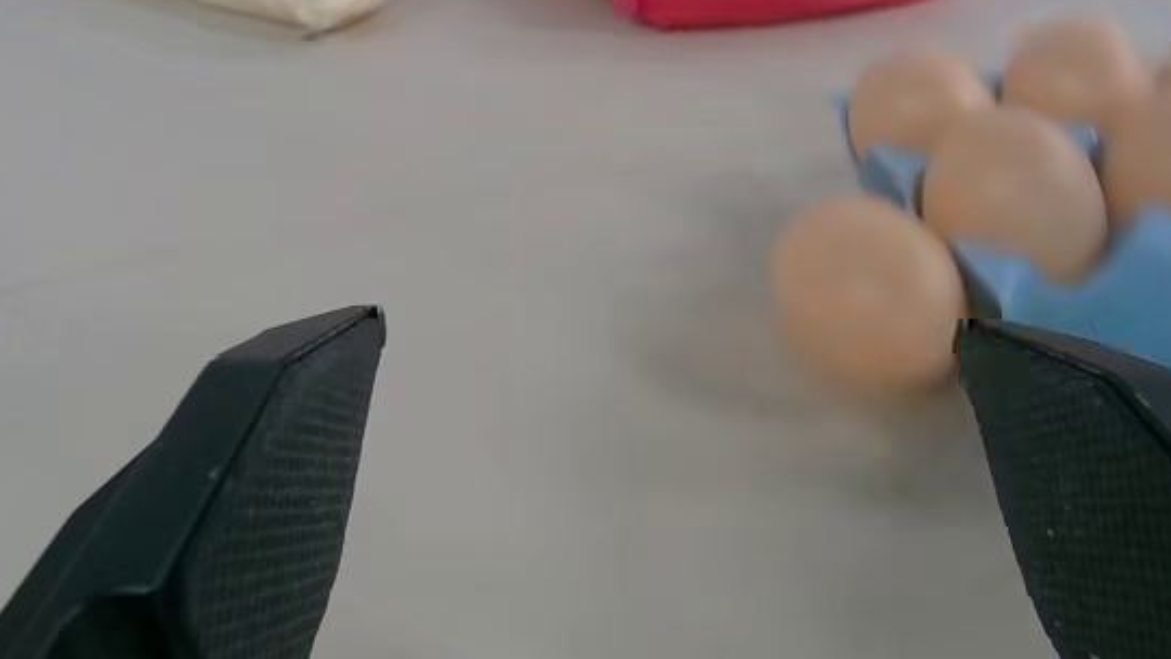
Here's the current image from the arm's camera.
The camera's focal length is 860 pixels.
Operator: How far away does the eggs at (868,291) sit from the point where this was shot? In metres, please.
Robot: Approximately 0.173 metres.
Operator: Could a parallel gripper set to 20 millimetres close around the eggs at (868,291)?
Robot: No.
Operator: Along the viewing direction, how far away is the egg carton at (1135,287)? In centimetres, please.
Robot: Approximately 17.6 centimetres.
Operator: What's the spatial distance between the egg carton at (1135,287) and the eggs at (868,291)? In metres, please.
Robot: Approximately 0.057 metres.
